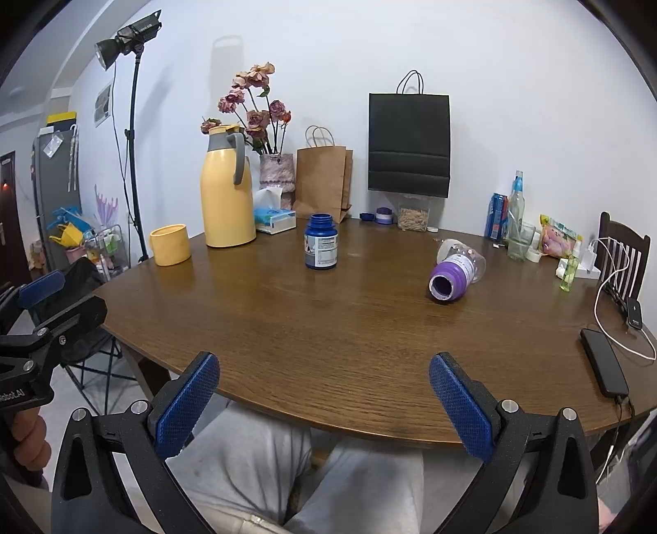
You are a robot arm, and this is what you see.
> Taking x as the pixel column, increasing rightward, which object would argmax over x return: the blue bottle at pixel column 320, row 238 or the yellow cup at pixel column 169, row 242?
the blue bottle
> To list the blue bottle at pixel column 320, row 238 ahead of the yellow cup when naming things across the image from one edge to the other, which edge, right or left, do you begin at?
right
